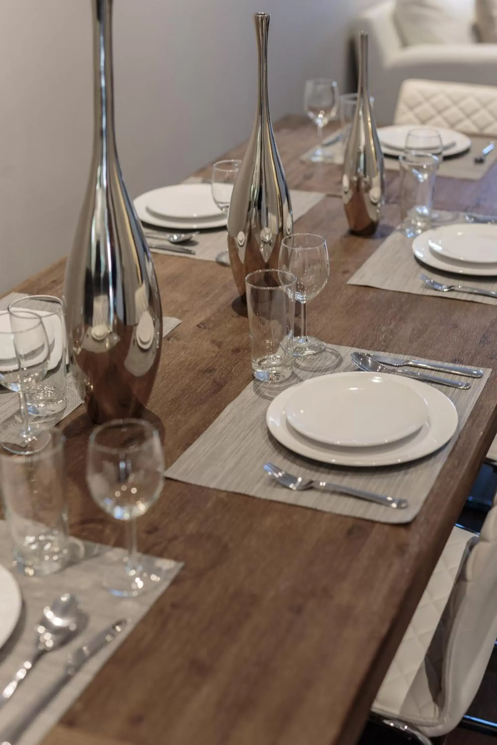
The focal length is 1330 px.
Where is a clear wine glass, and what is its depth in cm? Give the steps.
Pixel: (127, 495)
Edges: (121, 420), (134, 596)
Size in the image = √((134 - 121)² + (596 - 420)²) = 176 px
Actual size ≈ 20.4 cm
Depth = focal length × actual size / size in the image = 1330 × 20.4 / 176 = 154.2 cm
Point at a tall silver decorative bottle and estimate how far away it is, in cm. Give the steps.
Pixel: (259, 187)
Edges: (241, 294), (268, 15)
Size in the image = √((268 - 241)² + (294 - 15)²) = 280 px
Actual size ≈ 46.4 cm
Depth = focal length × actual size / size in the image = 1330 × 46.4 / 280 = 220.4 cm
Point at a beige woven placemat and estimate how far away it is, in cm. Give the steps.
Pixel: (255, 445)
Edges: (186, 450), (445, 457)
Size in the image = √((445 - 186)² + (457 - 450)²) = 259 px
Actual size ≈ 34.7 cm
Depth = focal length × actual size / size in the image = 1330 × 34.7 / 259 = 178.2 cm
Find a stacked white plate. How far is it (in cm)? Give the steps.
Pixel: (361, 419)
Edges: (266, 417), (457, 420)
Size in the image = √((457 - 266)² + (420 - 417)²) = 191 px
Actual size ≈ 26.4 cm
Depth = focal length × actual size / size in the image = 1330 × 26.4 / 191 = 183.8 cm
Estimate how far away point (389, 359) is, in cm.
203.5
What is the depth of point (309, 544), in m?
1.624
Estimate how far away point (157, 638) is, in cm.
150.0
